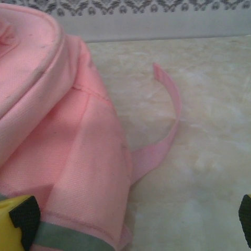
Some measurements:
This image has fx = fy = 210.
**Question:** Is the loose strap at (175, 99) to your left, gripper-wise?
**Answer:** no

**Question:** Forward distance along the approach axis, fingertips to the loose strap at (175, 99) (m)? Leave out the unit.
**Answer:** 0.192

